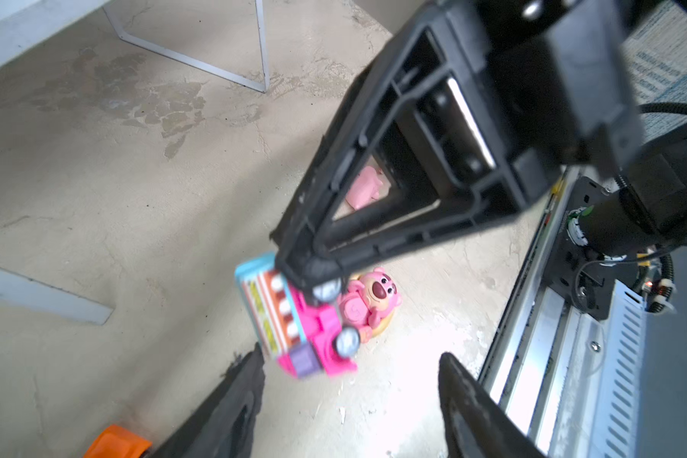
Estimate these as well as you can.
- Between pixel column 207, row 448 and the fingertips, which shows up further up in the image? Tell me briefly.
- The fingertips are further up in the image.
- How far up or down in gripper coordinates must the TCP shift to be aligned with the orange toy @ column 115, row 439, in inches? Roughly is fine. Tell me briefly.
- It's 4 in down.
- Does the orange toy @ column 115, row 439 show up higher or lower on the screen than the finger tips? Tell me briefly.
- In the picture, the orange toy @ column 115, row 439 appears lower than the finger tips.
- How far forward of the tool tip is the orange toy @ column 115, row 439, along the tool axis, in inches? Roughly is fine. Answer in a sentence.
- Along the tool axis, the orange toy @ column 115, row 439 sits beyond the tool tip by 1 in.
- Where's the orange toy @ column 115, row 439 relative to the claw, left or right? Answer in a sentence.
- Relative to my fingers, the orange toy @ column 115, row 439 is on my left.
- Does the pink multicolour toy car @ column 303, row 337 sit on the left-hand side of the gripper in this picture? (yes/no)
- yes
